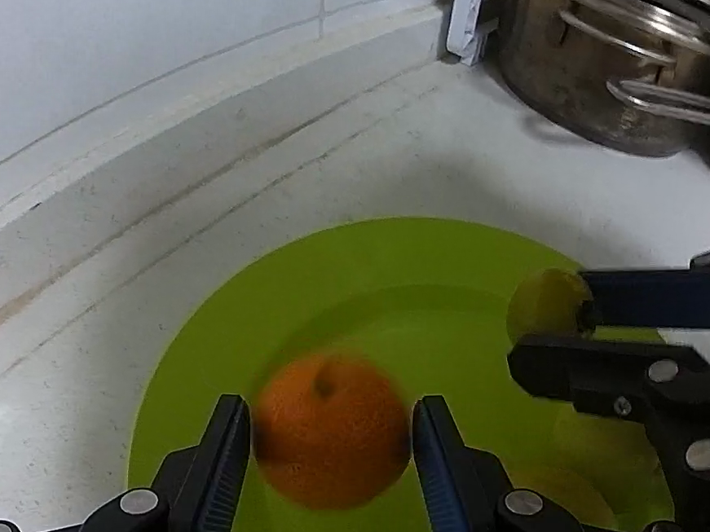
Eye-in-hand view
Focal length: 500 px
Q: Tell me how far into the scene the orange @ x=329, y=420 sits, measured from the camera. Answer in a sentence.
A: The depth of the orange @ x=329, y=420 is 10.2 cm.
Q: Determine whether the orange @ x=329, y=420 is narrower than 6 cm.
A: yes
